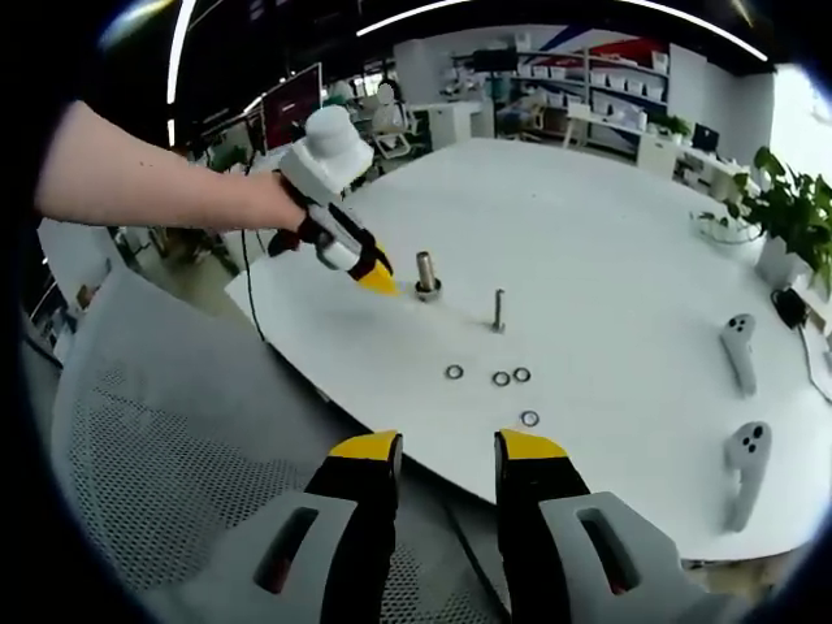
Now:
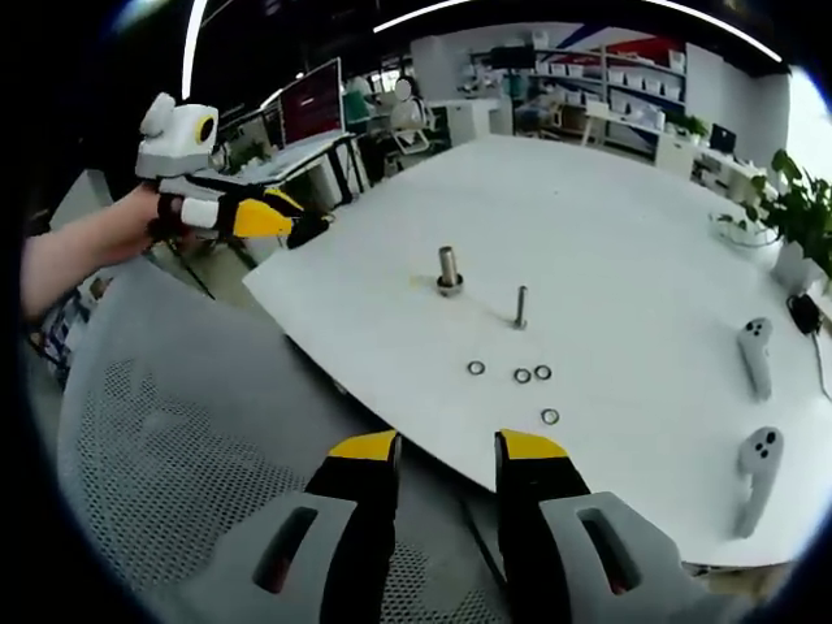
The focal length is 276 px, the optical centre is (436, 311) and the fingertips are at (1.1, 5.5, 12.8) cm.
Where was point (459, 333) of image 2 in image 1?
[437, 338]
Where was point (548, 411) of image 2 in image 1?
[528, 413]
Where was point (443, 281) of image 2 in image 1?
[421, 286]
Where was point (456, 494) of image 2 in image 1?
[441, 501]
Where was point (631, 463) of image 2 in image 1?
[617, 463]
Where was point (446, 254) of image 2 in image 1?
[423, 259]
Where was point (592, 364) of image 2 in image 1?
[572, 365]
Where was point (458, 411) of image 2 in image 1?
[438, 416]
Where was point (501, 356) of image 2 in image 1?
[479, 360]
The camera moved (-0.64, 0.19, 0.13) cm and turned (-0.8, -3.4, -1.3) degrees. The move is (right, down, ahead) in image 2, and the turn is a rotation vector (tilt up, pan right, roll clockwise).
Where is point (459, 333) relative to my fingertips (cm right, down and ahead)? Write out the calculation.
Same point in image 1: (437, 338)
Lens distortion: small
Without the rotation = (437, 338) rotated by (0.8, 3.4, 1.3) degrees = (453, 334)
Parallax in x = 453 - 459 = -6 px, too small to triangulate
Depth ≈ 32.8 cm
Right of the camera = (x - centre x) * depth / focal length = (459 - 436) * 32.8 / 276 = 2.7 cm
Down from the camera = (y - centre y) * depth / focal length = (333 - 311) * 32.8 / 276 = 2.6 cm
Offset = (right, down, depth) - fingertips = (2.7, 2.6, 32.8) - (1.1, 5.5, 12.8) = (1.6, -2.9, 20.0) cm
Between the fingers? no
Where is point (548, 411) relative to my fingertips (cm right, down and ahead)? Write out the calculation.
Same point in image 1: (528, 413)
Lens distortion: too large to triangulate
Depth ≈ 24.3 cm
Right of the camera ≈ 11.0 cm
Down from the camera ≈ 9.9 cm
Offset = (right, down, depth) - fingertips = (11.0, 9.9, 24.3) - (1.1, 5.5, 12.8) = (9.9, 4.4, 11.5) cm
Between the fingers? no
